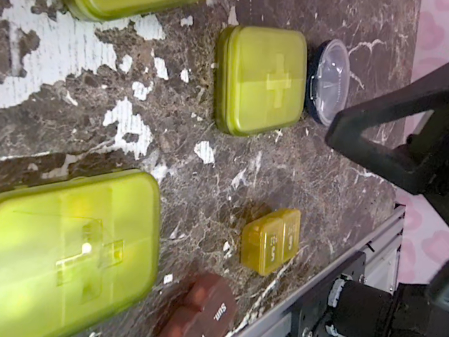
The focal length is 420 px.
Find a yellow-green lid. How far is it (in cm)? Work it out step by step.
Pixel: (61, 241)
Edges: (53, 184), (77, 331)
Size in the image = √((77 − 53)² + (331 − 184)²) = 149 px
Actual size ≈ 6.8 cm
Depth = focal length × actual size / size in the image = 420 × 6.8 / 149 = 19.2 cm
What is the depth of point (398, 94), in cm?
17.1
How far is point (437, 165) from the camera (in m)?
0.20
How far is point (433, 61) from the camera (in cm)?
71.4
